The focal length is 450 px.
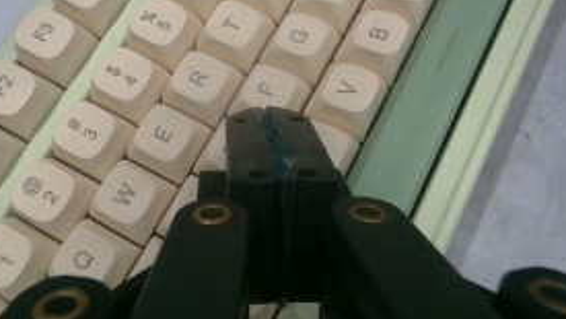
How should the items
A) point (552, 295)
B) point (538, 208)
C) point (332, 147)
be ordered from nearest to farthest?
point (552, 295), point (332, 147), point (538, 208)

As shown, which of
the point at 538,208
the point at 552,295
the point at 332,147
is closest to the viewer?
the point at 552,295

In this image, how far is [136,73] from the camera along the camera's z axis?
0.120 metres

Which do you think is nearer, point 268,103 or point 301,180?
point 301,180

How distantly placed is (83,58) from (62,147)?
31 millimetres

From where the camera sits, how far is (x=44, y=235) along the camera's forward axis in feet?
0.355

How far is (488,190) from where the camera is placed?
0.454 ft

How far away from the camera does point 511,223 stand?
0.135m

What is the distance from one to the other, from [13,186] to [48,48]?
0.130 ft

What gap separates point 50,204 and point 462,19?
119 millimetres

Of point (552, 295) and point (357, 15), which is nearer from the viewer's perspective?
point (552, 295)

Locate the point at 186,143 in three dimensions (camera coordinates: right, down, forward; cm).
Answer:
(-2.6, -0.4, 11.6)

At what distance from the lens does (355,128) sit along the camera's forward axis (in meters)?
0.117

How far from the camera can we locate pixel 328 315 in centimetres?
8.3

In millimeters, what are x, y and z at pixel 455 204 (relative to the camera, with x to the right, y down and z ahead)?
(44, 12, 118)

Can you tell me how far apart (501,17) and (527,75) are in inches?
0.97

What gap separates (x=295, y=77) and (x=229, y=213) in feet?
0.186

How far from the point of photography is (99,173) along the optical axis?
0.115m

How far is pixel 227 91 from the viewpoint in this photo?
0.122 metres

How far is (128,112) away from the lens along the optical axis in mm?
119

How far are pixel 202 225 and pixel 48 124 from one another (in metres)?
0.076

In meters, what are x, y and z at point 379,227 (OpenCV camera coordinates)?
(0.016, 0.011, 0.074)

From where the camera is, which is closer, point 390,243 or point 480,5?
point 390,243
